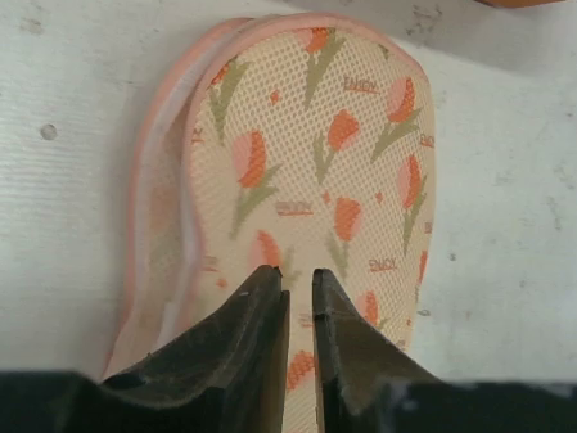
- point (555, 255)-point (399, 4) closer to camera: point (399, 4)
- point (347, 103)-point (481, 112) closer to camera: point (347, 103)
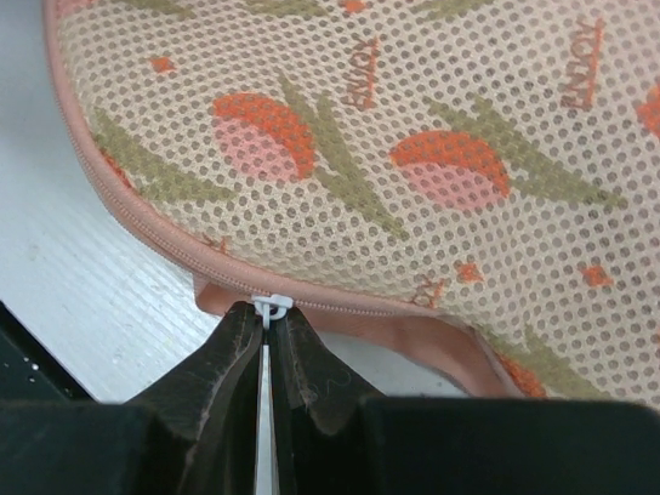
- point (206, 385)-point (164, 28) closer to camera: point (206, 385)
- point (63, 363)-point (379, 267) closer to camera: point (379, 267)
